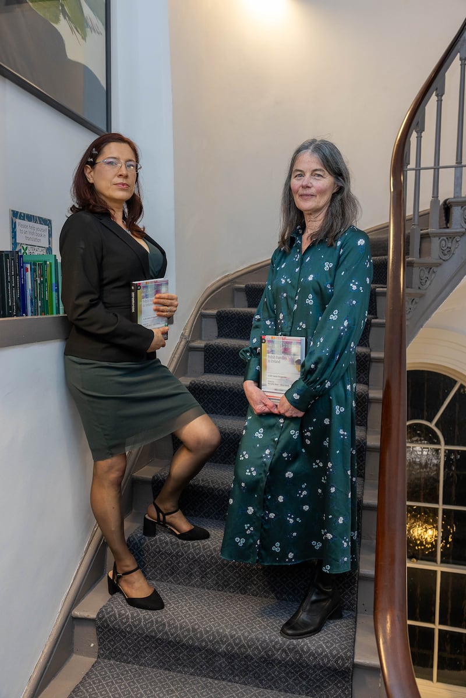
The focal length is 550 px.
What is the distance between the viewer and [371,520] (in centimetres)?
205

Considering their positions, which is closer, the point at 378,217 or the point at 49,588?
the point at 49,588

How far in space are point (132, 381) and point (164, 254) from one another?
525mm

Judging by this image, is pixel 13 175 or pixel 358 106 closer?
pixel 13 175

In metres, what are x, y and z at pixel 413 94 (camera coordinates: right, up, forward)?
(1.36, 1.92, 4.13)

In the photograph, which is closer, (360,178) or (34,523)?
(34,523)

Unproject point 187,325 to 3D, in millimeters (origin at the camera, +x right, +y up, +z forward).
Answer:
(-260, 134, 3164)

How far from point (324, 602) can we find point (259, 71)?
11.8 ft

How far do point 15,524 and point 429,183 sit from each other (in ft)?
12.4

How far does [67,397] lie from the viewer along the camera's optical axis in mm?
1908

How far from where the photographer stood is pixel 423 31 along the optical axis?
13.4 feet

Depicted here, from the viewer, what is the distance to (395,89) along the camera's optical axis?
415cm

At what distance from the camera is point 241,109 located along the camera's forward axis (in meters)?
3.91

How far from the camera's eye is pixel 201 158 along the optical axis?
3.33 meters

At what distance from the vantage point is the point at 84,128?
7.83 feet

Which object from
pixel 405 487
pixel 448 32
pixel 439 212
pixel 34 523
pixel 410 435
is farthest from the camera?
pixel 410 435

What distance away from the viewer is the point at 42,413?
68.6 inches

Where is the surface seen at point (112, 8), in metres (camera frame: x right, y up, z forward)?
(-0.57, 1.62, 2.60)

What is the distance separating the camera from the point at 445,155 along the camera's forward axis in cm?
414

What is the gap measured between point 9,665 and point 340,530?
1036mm

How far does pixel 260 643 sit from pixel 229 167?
307 cm

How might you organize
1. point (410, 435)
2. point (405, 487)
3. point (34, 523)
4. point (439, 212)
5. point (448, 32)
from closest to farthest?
point (405, 487) → point (34, 523) → point (439, 212) → point (448, 32) → point (410, 435)

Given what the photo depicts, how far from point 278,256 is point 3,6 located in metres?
1.25
